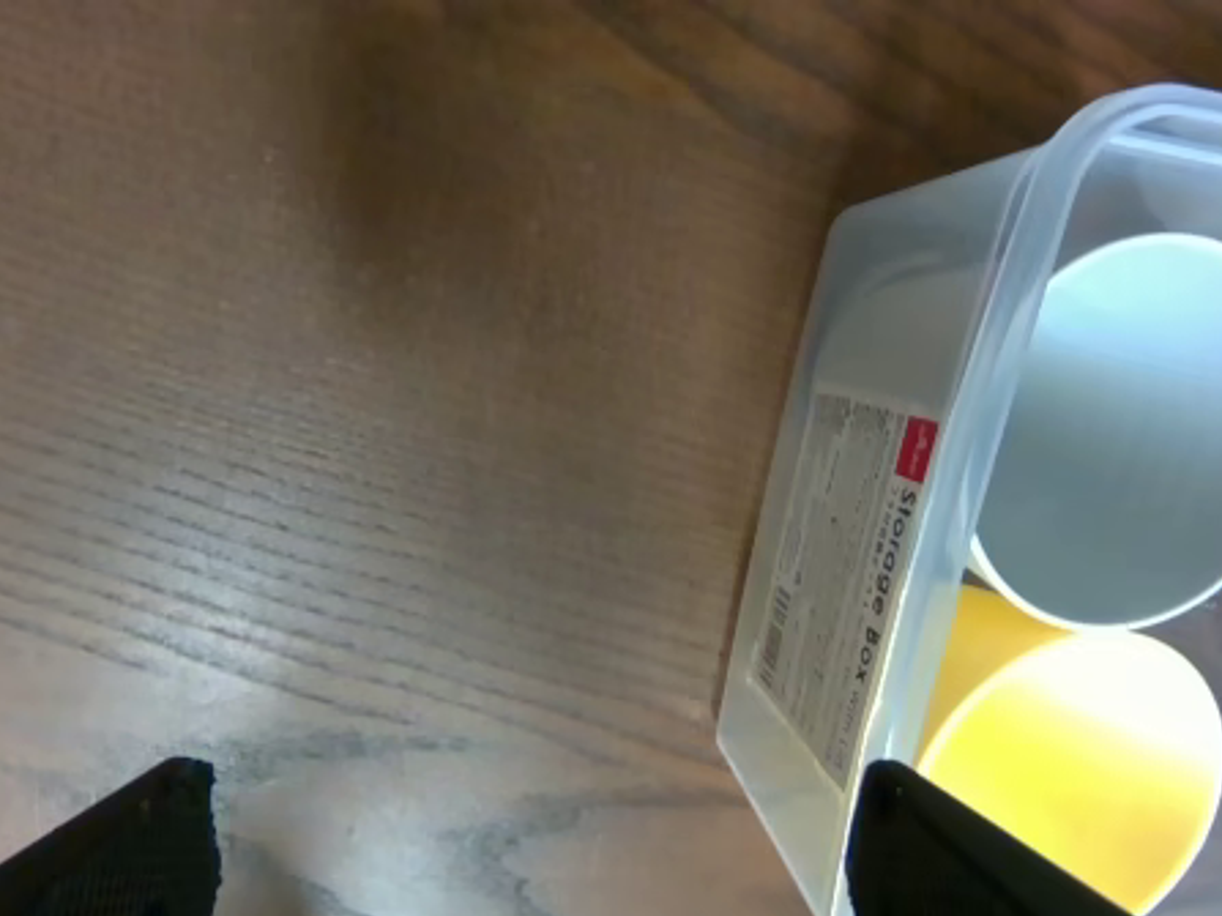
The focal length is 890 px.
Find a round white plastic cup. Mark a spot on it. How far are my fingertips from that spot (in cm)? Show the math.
Where the fingertips would meet: at (513, 807), depth: about 9.5 cm
Round white plastic cup: at (1155, 438), depth: about 20.1 cm
Forward = object depth - fingertip depth = 20.1 - 9.5 = 10.6 cm
Right of the fingertips: about 14.5 cm
Down from the fingertips: about -4.6 cm
Distance = sqrt(forward^2 + right^2 + down^2) = sqrt(10.6^2 + 14.5^2 + (-4.6)^2) = 18.5 cm
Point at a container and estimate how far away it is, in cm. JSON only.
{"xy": [1174, 159], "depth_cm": 15.3}
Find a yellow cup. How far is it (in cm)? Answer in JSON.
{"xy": [1075, 728], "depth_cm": 19.6}
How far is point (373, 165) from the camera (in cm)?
21.8
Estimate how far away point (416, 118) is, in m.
0.22
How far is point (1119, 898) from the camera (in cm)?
19.4
